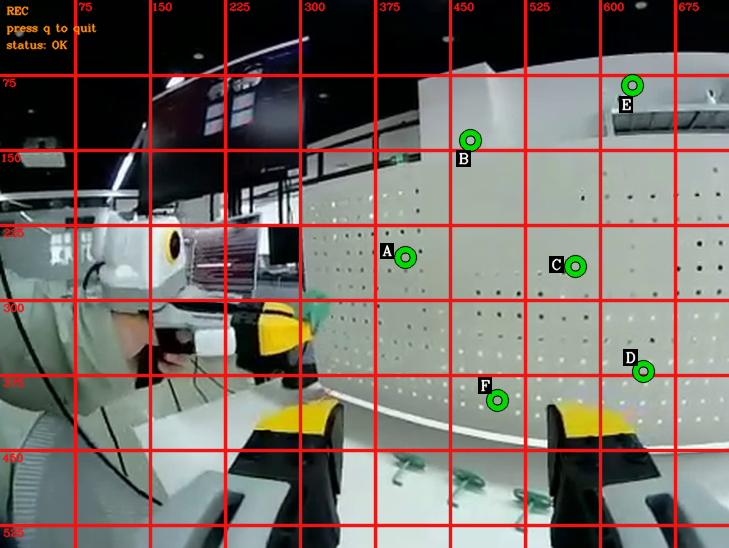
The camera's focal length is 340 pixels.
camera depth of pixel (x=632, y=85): 1733 mm
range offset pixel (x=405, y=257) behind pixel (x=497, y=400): 62 mm
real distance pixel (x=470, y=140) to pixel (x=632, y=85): 1530 mm
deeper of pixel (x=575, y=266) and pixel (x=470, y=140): pixel (x=470, y=140)
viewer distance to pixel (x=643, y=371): 258 mm
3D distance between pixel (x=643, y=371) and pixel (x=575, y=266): 146 mm
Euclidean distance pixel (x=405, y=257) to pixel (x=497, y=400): 222 mm
